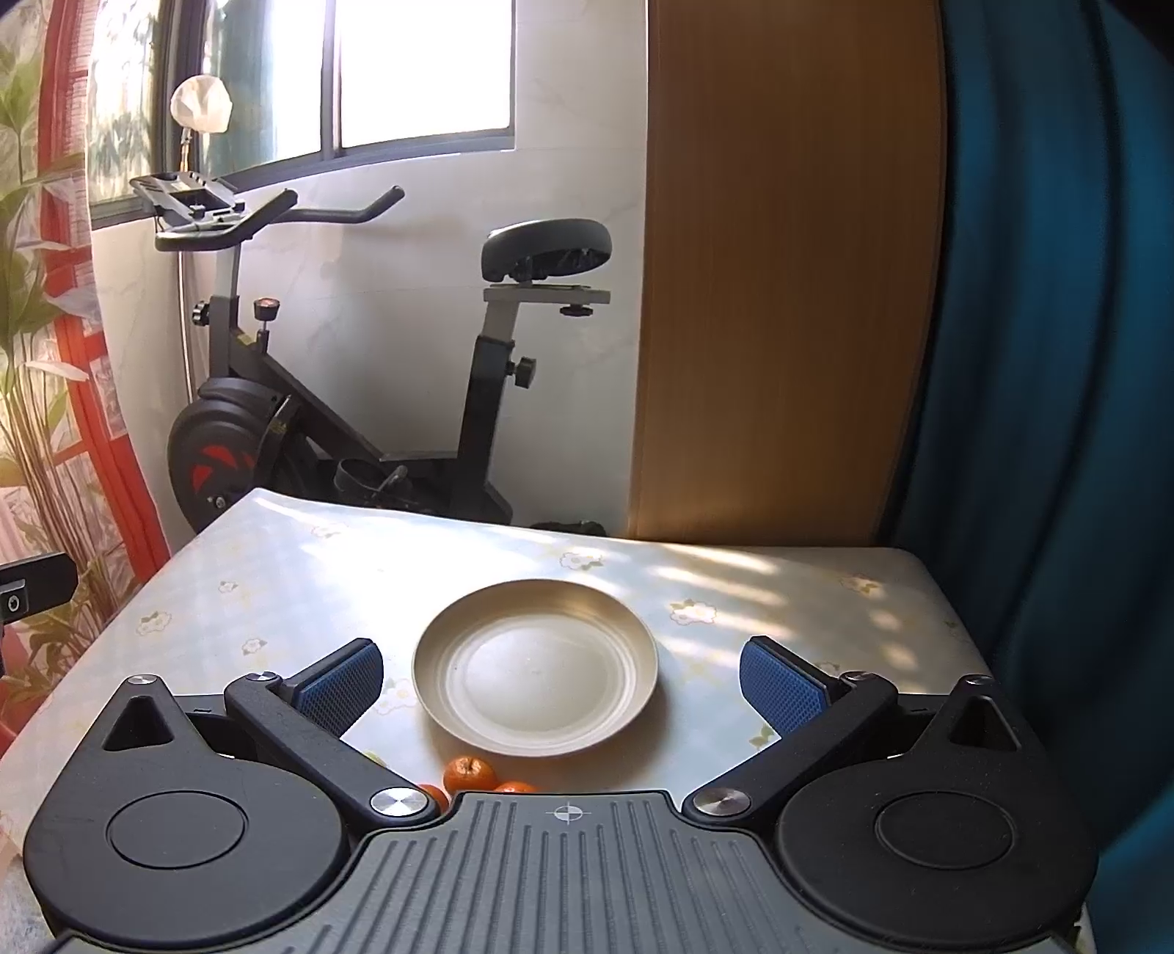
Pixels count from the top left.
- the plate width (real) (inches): 7.7
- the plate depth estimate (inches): 17.2
